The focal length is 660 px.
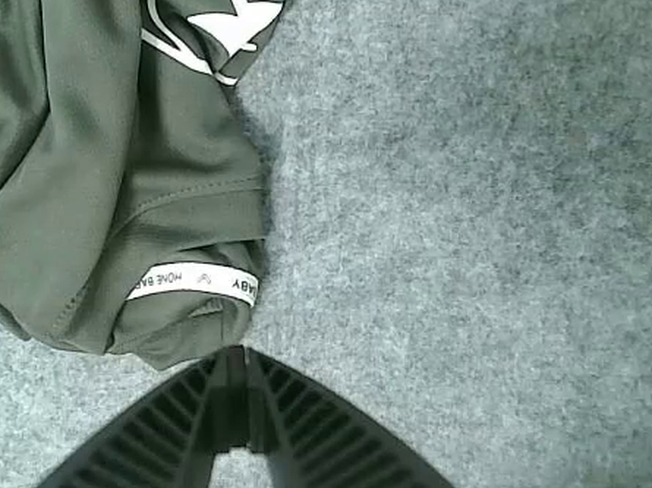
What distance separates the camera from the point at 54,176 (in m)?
0.210

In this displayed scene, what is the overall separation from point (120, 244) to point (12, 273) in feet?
0.122

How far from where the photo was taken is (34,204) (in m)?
0.213

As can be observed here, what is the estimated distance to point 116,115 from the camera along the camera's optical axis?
20.9 centimetres

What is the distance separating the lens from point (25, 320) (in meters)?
0.228

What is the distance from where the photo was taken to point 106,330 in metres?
0.237

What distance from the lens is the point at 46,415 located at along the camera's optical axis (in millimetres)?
265

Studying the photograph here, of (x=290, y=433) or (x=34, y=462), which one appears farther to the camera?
(x=34, y=462)

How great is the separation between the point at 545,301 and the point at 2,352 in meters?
0.213

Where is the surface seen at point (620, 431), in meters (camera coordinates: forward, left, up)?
(0.245, -0.105, -0.067)

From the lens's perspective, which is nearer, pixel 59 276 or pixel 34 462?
pixel 59 276

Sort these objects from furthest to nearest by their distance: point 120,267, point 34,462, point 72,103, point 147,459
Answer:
point 34,462, point 120,267, point 72,103, point 147,459

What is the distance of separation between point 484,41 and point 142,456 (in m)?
0.191

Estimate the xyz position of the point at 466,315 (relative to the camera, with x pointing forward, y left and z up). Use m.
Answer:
(0.246, -0.051, -0.026)

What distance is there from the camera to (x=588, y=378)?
0.245m

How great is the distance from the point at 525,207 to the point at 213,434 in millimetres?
162

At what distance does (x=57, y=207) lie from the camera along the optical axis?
0.697ft

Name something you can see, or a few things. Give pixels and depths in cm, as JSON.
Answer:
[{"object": "crumpled dark olive shirt", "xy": [69, 119], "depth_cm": 20.8}]
